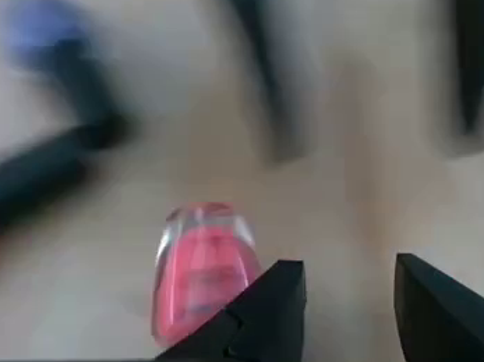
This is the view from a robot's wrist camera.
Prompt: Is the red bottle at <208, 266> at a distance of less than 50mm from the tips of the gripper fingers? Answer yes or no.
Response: Yes

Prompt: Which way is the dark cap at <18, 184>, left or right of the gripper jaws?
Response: Left

